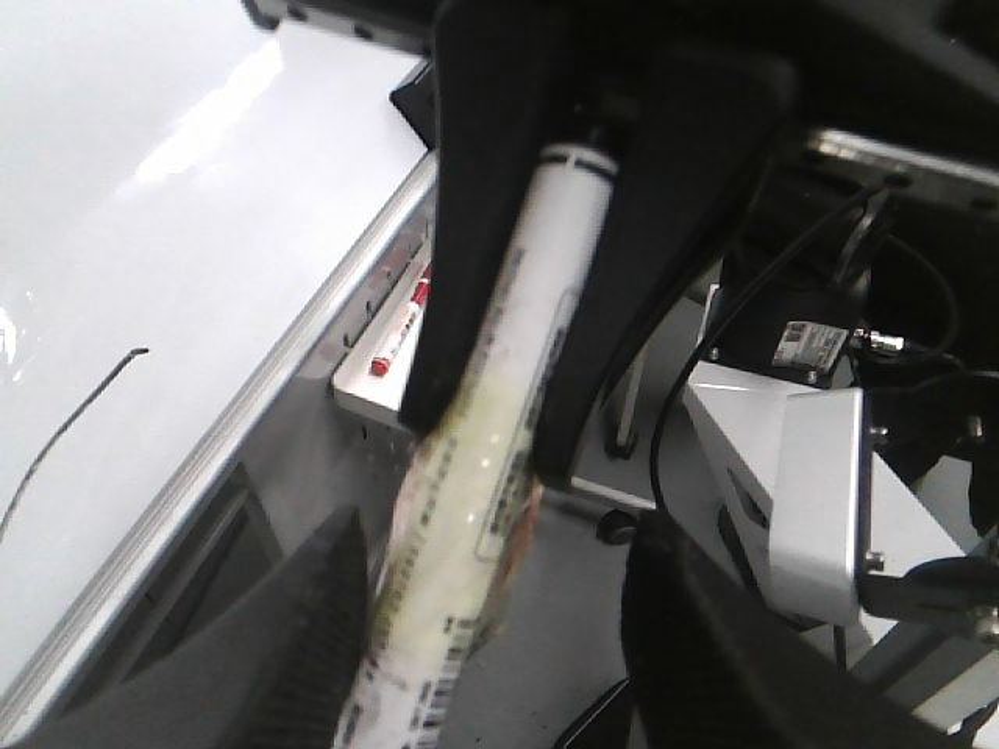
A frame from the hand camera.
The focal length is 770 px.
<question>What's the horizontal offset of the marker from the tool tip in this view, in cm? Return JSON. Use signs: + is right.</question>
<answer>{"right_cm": -0.2}</answer>
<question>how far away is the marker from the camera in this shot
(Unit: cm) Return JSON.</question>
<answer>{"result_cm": 10.7}</answer>
